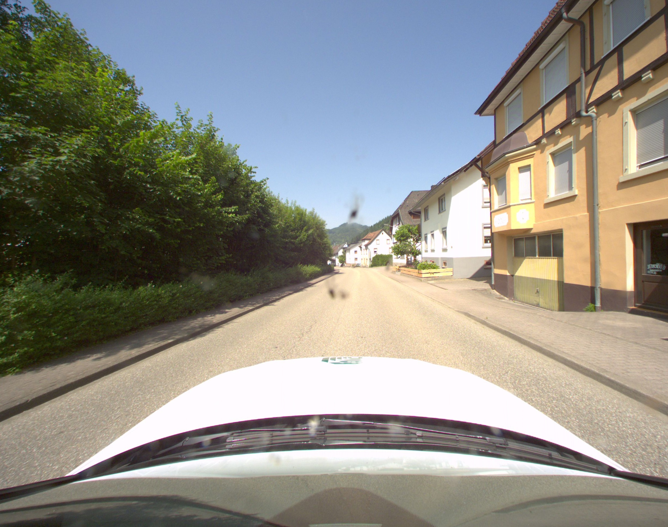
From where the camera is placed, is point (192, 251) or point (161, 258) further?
point (192, 251)

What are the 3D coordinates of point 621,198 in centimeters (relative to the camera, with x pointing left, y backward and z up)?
(-730, -645, 163)

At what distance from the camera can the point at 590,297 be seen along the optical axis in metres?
7.41

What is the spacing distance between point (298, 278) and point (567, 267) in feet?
55.7

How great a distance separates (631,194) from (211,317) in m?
12.0

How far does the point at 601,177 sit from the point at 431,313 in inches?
235

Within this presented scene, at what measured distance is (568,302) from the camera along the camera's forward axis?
817 centimetres

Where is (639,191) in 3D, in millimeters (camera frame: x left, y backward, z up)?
(-7242, -6021, 1677)

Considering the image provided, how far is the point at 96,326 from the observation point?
5187 mm

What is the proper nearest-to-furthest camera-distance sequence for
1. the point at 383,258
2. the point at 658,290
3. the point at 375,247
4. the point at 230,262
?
1. the point at 658,290
2. the point at 230,262
3. the point at 383,258
4. the point at 375,247

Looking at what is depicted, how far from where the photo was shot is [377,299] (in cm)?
1063

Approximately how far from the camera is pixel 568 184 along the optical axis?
8.26 m

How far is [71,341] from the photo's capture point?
15.3 feet

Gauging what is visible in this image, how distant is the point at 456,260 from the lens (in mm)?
18623

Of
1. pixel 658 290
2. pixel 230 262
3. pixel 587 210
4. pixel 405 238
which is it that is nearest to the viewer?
pixel 658 290

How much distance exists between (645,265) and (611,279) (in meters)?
0.69

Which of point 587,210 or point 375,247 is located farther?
point 375,247

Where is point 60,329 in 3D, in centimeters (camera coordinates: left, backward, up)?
(505, -454, -121)

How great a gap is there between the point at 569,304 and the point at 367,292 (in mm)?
7839

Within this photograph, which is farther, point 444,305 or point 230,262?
point 230,262

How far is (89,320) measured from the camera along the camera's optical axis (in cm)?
504

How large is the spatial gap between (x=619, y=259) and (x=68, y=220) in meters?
13.9

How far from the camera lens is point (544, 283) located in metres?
9.63
